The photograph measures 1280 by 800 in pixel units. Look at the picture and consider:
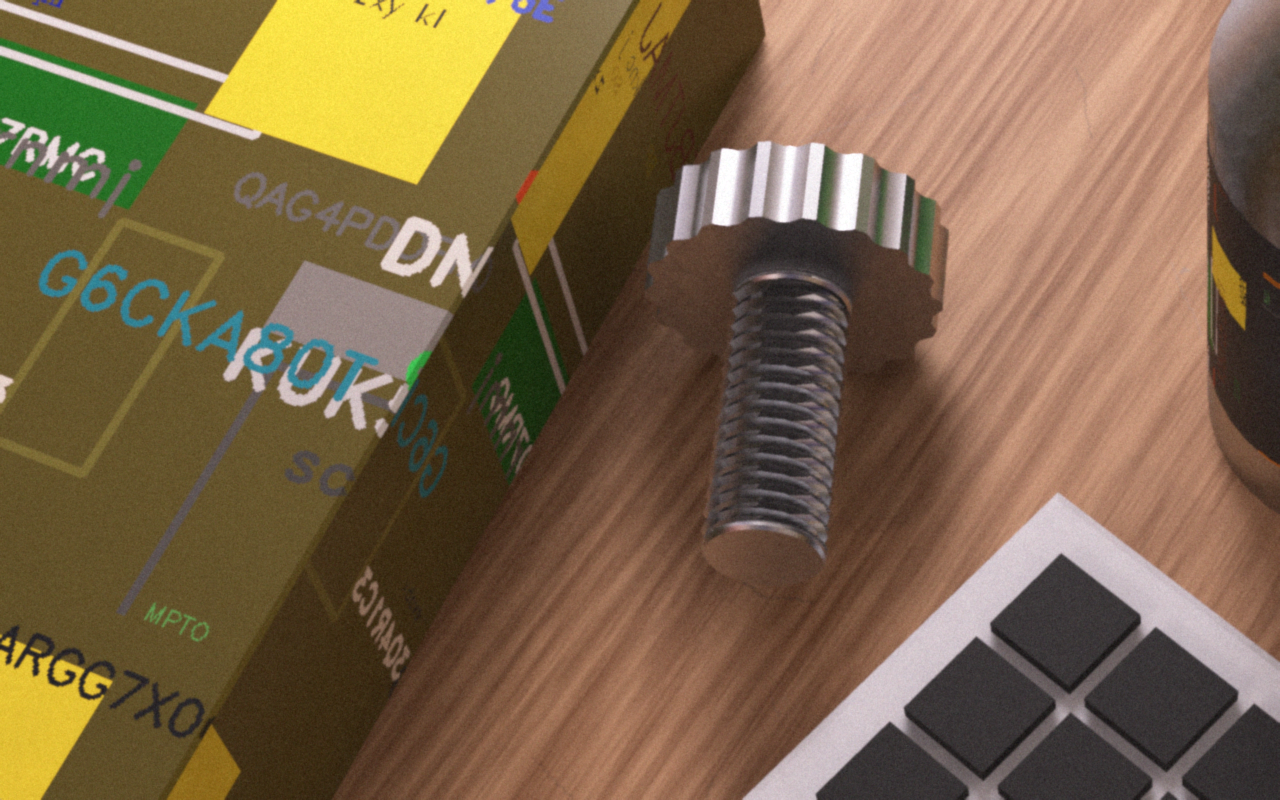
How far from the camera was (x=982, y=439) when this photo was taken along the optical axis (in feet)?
1.69

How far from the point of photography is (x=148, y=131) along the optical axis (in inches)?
20.03

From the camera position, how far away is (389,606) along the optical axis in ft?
1.62

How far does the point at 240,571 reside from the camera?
0.46 m

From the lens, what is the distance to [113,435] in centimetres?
47.9

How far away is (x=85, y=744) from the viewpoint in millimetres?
453

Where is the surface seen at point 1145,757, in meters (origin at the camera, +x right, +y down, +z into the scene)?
(0.075, 0.053, 0.468)

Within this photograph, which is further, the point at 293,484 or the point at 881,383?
the point at 881,383

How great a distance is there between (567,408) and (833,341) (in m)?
0.06

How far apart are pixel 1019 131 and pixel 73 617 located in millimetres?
187

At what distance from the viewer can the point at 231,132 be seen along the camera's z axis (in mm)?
506

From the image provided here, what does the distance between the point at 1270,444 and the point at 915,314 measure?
60 millimetres

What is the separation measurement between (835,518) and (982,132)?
79 millimetres

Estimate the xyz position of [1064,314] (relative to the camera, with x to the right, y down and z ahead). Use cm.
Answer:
(7.1, -1.4, 52.6)

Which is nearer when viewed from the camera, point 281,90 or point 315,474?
point 315,474

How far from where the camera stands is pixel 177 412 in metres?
0.48

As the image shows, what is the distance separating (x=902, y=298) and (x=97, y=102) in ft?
0.44

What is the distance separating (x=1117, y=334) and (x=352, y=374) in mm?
130

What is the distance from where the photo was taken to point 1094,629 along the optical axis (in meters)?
0.48

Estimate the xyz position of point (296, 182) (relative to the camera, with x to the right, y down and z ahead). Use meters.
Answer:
(-0.054, -0.034, 0.499)
